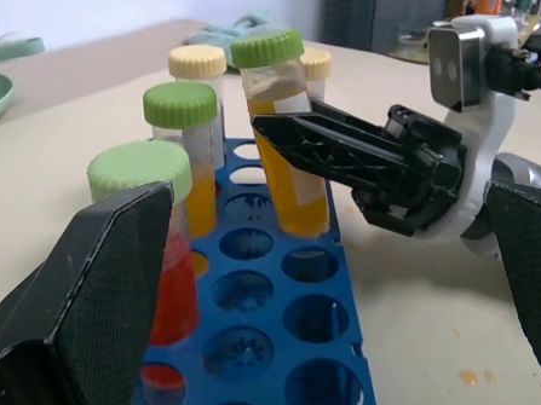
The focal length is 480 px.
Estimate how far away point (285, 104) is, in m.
0.223
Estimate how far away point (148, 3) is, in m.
0.811
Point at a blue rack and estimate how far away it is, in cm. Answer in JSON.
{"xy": [274, 366], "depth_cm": 17.4}
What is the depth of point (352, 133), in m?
0.227
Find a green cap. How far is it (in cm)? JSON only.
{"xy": [128, 166], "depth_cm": 15.7}
